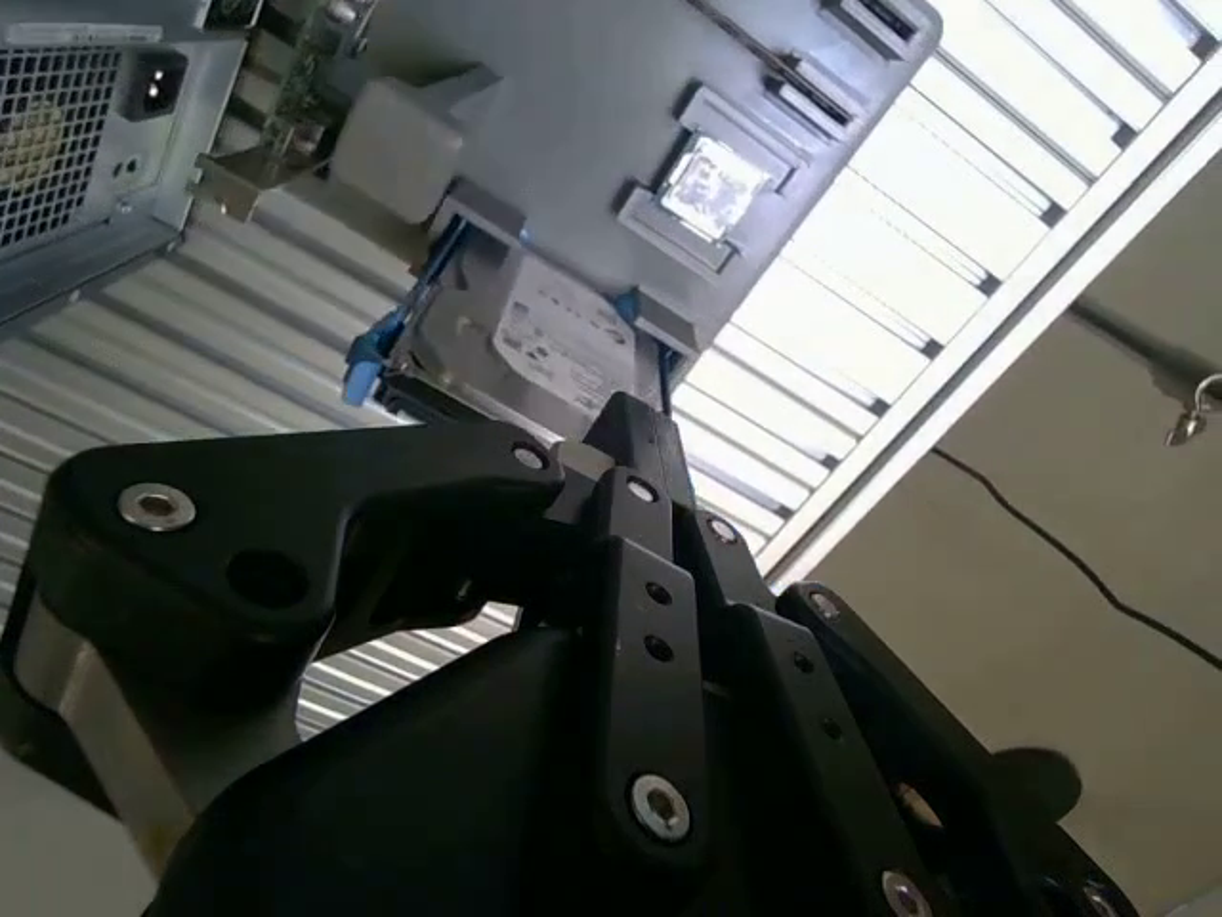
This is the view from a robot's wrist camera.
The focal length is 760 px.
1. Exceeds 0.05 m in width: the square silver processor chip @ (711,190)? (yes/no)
no
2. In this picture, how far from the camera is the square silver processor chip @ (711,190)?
32.2 cm
